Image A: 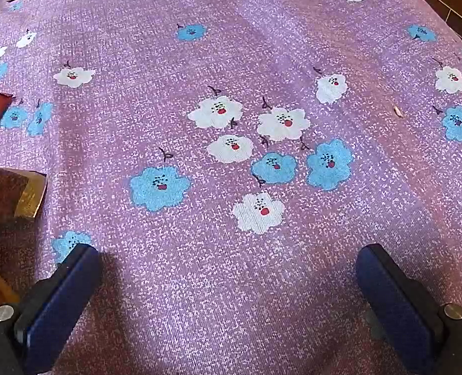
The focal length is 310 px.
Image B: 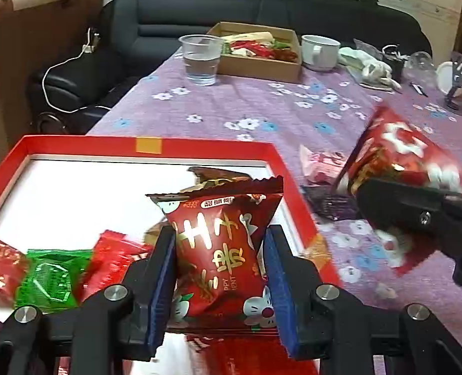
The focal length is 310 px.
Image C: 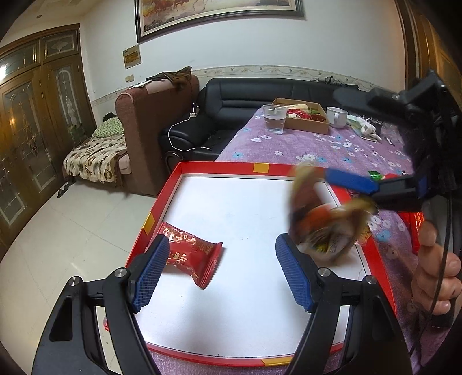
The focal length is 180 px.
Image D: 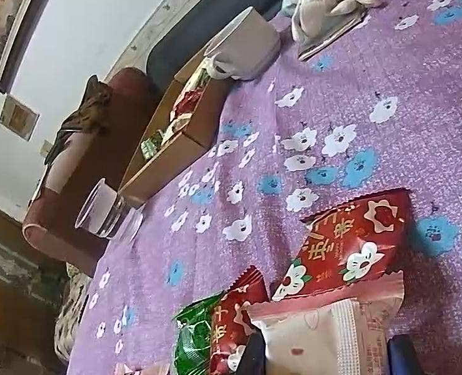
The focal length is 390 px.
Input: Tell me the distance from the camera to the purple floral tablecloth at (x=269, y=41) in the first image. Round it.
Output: 19 centimeters
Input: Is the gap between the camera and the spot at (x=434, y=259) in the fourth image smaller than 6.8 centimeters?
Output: no
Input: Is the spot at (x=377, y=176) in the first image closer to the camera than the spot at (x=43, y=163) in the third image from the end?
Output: yes
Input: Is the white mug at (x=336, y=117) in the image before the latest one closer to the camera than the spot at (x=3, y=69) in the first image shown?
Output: no
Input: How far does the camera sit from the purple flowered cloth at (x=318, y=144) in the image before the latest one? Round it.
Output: 40 centimeters
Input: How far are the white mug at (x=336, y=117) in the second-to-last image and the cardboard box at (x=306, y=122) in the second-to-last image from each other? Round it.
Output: 14 centimeters
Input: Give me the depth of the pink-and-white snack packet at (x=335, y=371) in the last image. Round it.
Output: 10 centimeters
